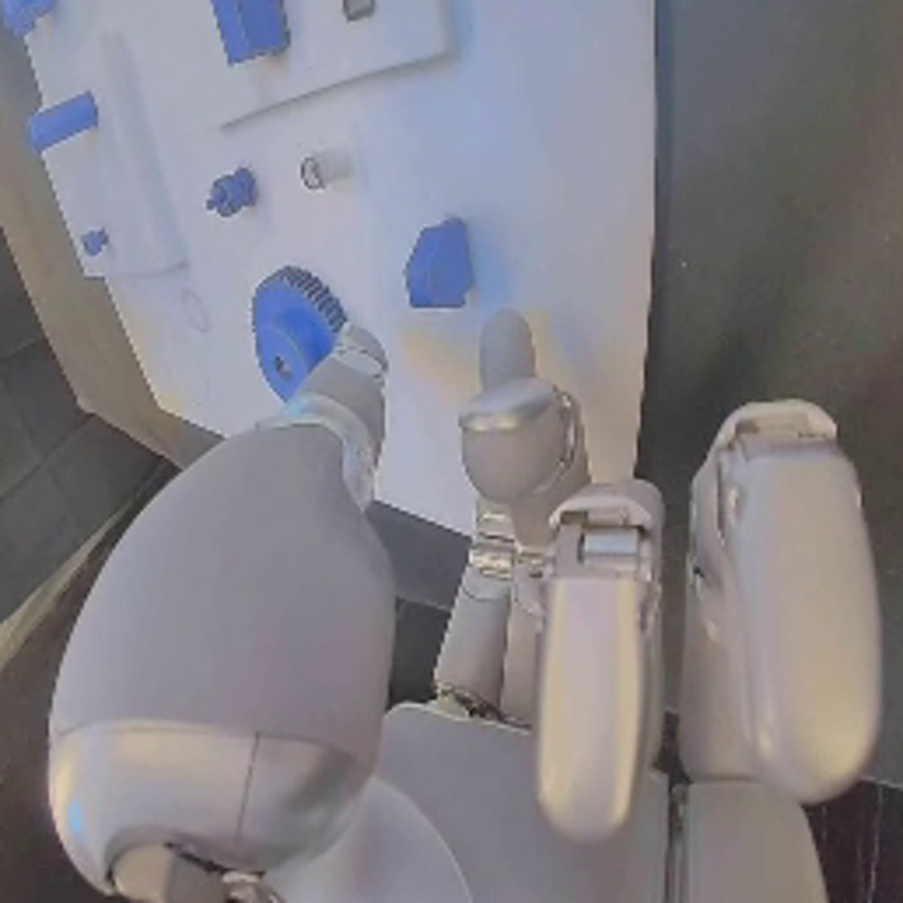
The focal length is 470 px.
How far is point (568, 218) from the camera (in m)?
0.121
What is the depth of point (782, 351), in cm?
10.5
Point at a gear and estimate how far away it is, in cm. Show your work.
Location: (295, 334)
Opposite edges: (260, 362), (324, 283)
Size in pixels = sqrt((324 - 260)^2 + (362 - 283)^2) = 102 px
True size: about 4.4 cm
Depth = focal length * true size / size in pixels = 470 * 4.4 / 102 = 20.3 cm
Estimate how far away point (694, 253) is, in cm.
10.8
